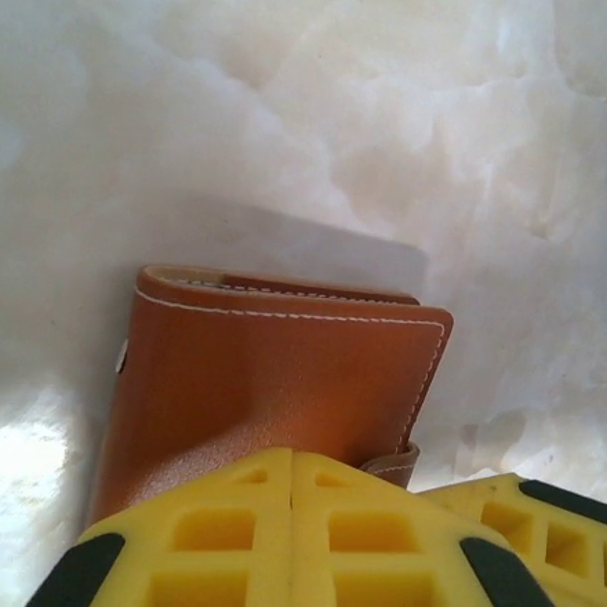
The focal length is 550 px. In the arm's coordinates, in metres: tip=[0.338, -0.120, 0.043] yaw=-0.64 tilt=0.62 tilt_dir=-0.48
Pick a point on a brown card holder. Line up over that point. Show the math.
Brown card holder: at (239, 364)
Going straight down, the gripper lands at: (247, 434)
Gap right in the image ≈ -0.001 m
Gap up in the image ≈ 0.015 m
Image right, in the arm's axes = (cos(yaw), sin(yaw)) = (cos(-0.64), sin(-0.64)) = (0.802, -0.597)
Image up, in the arm's axes = (-sin(yaw), cos(yaw)) = (0.597, 0.802)
Move = gap right × image right + gap up × image up = -0.001 × (0.802, -0.597) + 0.015 × (0.597, 0.802) = (0.008, 0.013) m
New position = tip + move = (0.338, -0.120) + (0.008, 0.013) = (0.346, -0.107) m
Distance to move = √(0.008² + 0.013²) = 0.015 m
Lined up to begin with (within 0.02 m)? 0.015 < 0.02, so yes
